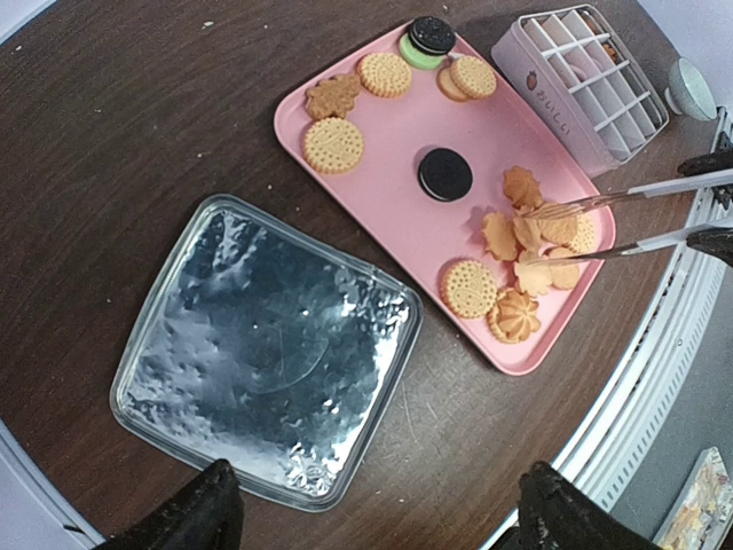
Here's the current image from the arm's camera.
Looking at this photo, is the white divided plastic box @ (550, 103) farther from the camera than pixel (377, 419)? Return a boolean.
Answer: True
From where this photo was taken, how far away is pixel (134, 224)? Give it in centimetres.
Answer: Roughly 24.8 centimetres from the viewpoint.
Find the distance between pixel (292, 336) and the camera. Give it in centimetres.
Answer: That's 27.0 centimetres.
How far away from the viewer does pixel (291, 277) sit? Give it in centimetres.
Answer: I'd estimate 27.4 centimetres.
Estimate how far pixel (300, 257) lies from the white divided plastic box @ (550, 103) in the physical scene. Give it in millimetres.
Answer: My estimate is 286 millimetres.
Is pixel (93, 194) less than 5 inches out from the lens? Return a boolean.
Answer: False
